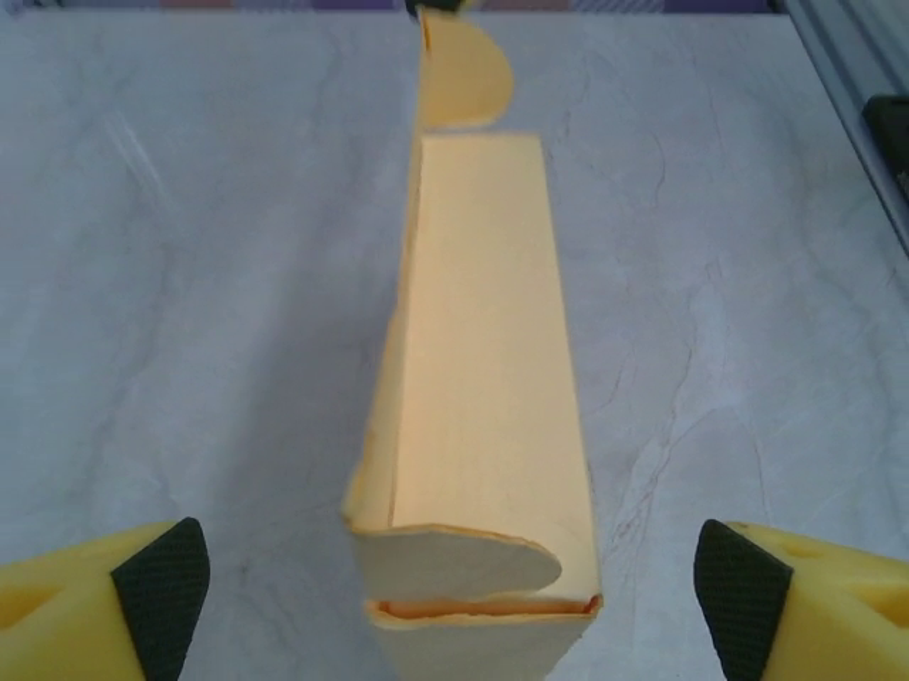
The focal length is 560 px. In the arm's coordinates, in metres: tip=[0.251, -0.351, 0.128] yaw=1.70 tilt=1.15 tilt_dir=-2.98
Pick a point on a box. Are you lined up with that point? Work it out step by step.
Box: pixel (476, 412)
Spot straight below the gripper: (451, 553)
Offset right in the picture ~ 0.006 m
Offset up in the picture ~ 0.031 m
Picture right, in the arm's axes = (cos(yaw), sin(yaw)) = (cos(1.70), sin(1.70)) = (-0.129, 0.992)
Picture up, in the arm's axes = (-sin(yaw), cos(yaw)) = (-0.992, -0.129)
Move = offset right * picture right + offset up * picture up = 0.006 * (-0.129, 0.992) + 0.031 * (-0.992, -0.129) = (-0.032, 0.002) m
Target = tip + move = (0.251, -0.351) + (-0.032, 0.002) = (0.219, -0.349) m
Distance to move = sqrt((-0.032)**2 + 0.002**2) = 0.032 m
Lined up (within 0.02 m)? 0.032 >= 0.02, so no
